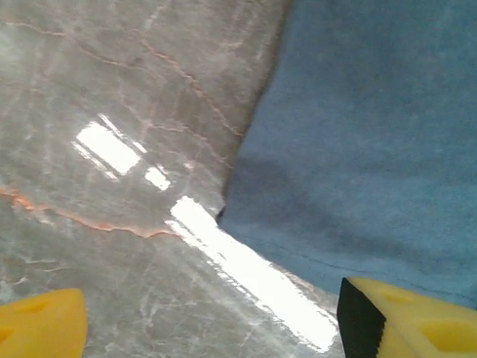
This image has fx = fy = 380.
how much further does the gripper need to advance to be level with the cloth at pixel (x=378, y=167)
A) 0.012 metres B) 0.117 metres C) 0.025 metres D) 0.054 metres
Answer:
D
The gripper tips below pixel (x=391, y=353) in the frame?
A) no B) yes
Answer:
A
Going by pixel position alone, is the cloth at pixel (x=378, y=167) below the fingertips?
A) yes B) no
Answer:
B
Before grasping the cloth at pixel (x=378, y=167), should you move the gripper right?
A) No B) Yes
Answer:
B
